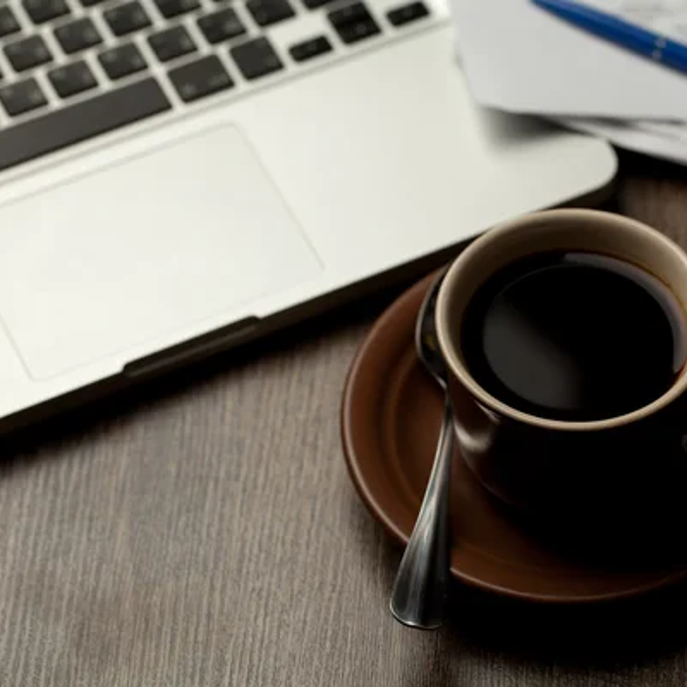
A string stretched from the metal spoon @ <431, 517> to the keyboard key @ <40, 136> would measure 206 millimeters.
The brown ceramic cup @ <610, 447> appears at a camera distance of 503 millimeters.
